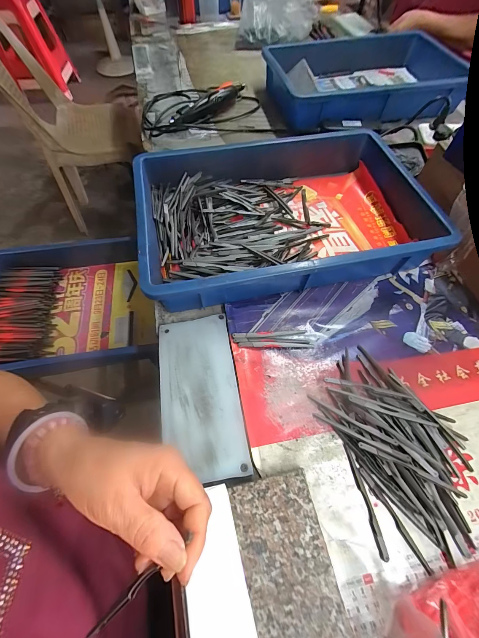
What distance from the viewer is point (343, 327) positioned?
1.254 feet

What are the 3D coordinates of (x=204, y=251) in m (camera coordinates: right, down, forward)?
(-0.056, -0.107, 0.425)

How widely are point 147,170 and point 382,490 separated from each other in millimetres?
564

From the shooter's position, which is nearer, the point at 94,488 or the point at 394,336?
the point at 94,488

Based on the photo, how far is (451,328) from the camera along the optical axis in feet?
1.245

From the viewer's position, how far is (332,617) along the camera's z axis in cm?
22.6

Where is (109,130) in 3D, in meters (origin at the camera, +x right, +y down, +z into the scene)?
(-0.547, -0.794, 1.133)

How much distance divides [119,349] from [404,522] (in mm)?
457

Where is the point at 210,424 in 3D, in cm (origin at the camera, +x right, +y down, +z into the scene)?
(-3.4, 12.2, 31.3)

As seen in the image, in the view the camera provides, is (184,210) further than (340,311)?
Yes

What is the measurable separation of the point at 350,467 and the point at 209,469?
0.512ft

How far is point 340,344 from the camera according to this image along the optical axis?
1.204 ft

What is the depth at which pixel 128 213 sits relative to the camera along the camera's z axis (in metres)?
1.510

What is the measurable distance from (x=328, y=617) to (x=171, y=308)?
14.08 inches

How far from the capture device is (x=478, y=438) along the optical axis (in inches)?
12.38

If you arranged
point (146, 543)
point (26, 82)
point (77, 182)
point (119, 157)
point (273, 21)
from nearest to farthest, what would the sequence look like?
point (146, 543) < point (273, 21) < point (119, 157) < point (77, 182) < point (26, 82)

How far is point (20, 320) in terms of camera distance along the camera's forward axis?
545 mm

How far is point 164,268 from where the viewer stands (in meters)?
0.405

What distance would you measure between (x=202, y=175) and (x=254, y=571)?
0.546m

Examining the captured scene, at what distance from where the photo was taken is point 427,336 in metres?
0.374

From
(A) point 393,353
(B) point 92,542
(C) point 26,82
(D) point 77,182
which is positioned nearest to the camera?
(B) point 92,542

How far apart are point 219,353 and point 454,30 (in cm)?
126.7

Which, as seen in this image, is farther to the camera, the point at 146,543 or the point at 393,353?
the point at 393,353
